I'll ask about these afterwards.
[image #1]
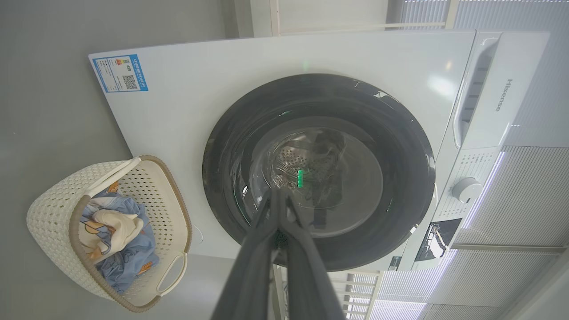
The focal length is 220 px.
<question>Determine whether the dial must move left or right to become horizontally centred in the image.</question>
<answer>left</answer>
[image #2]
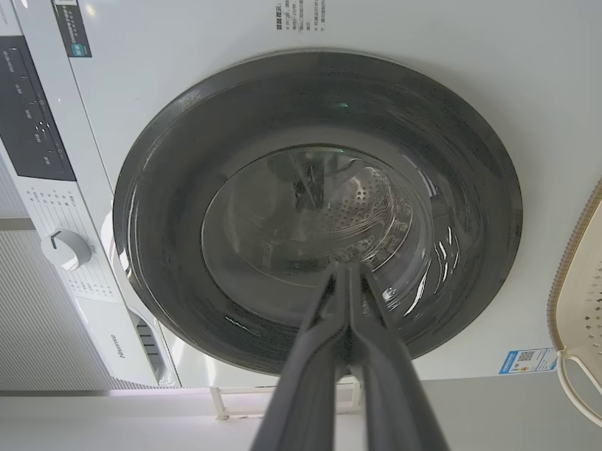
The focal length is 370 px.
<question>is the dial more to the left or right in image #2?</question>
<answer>left</answer>
